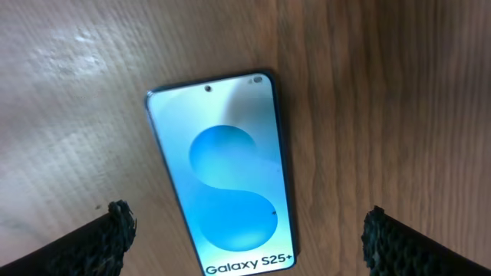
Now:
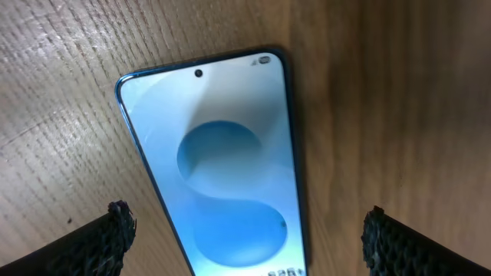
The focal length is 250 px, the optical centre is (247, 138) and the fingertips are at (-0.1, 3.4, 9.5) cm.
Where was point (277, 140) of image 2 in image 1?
[267, 141]
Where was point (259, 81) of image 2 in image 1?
[254, 96]
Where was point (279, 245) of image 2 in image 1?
[271, 232]
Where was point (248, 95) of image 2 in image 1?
[246, 106]
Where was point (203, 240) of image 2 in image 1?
[208, 225]
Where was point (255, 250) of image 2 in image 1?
[251, 236]
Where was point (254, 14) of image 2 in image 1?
[250, 45]
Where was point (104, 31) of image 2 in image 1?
[137, 56]
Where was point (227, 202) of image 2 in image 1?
[227, 192]
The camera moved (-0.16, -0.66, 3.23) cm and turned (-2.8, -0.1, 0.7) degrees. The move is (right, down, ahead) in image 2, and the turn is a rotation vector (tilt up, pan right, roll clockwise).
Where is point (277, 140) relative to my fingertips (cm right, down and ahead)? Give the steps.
In image 1: (267, 141)
Lens distortion: small, but there's too little parallax to triangulate reliably
Depth ~ 12.5 cm
Right of the camera = (x - centre x) * depth / focal length = (277 - 247) * 12.5 / 250 = 1.5 cm
Down from the camera = (y - centre y) * depth / focal length = (140 - 138) * 12.5 / 250 = 0.1 cm
Offset = (right, down, depth) - fingertips = (1.5, 0.1, 12.5) - (-0.1, 3.4, 9.5) = (1.6, -3.3, 3.0) cm
Between the fingers? no
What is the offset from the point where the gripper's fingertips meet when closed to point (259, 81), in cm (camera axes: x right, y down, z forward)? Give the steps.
In image 1: (254, 96)
Lens distortion: small
Corrected for the turn = (254, 96) rotated by (2.8, 0.1, -0.7) degrees = (254, 83)
Shift in x = 254 - 259 = -5 px, too small to triangulate
Depth ~ 11.2 cm
Right of the camera = (x - centre x) * depth / focal length = (259 - 247) * 11.2 / 250 = 0.5 cm
Down from the camera = (y - centre y) * depth / focal length = (81 - 138) * 11.2 / 250 = -2.6 cm
Offset = (right, down, depth) - fingertips = (0.5, -2.6, 11.2) - (-0.1, 3.4, 9.5) = (0.6, -6.0, 1.7) cm
Between the fingers? no
